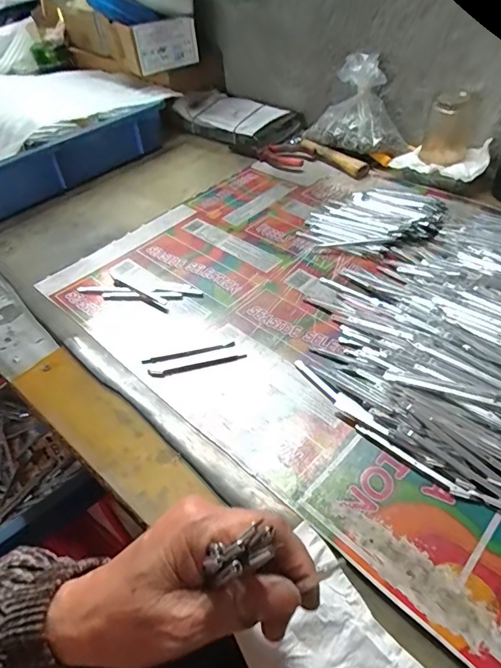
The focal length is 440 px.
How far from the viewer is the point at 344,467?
332 mm

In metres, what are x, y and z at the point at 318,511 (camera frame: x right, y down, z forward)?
(0.048, 0.124, 0.307)

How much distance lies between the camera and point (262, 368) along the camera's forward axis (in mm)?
406

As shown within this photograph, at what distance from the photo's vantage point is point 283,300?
470 mm

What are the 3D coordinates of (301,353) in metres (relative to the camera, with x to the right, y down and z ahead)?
(0.048, 0.019, 0.415)

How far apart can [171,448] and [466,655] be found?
23.1cm

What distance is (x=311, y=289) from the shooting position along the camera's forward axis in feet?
1.572

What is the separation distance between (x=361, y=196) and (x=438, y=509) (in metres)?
0.389

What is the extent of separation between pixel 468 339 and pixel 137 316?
0.315 meters

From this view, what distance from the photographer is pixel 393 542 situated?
0.293 m

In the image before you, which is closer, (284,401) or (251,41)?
(284,401)

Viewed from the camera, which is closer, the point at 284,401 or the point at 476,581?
the point at 476,581

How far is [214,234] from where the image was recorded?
56.7 cm

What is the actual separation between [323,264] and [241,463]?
26.4 centimetres

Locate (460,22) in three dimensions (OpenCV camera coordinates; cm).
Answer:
(25.7, -38.1, 53.9)

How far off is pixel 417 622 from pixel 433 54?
0.642 meters

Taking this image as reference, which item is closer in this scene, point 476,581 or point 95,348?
point 476,581

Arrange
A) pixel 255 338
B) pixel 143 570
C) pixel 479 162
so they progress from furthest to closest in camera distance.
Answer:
pixel 479 162
pixel 255 338
pixel 143 570

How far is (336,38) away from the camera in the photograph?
65.8 cm

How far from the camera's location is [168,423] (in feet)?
1.205

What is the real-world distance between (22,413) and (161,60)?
0.594 metres

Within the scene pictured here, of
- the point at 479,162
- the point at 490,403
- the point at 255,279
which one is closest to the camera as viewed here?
the point at 490,403

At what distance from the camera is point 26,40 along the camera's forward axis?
0.850 m
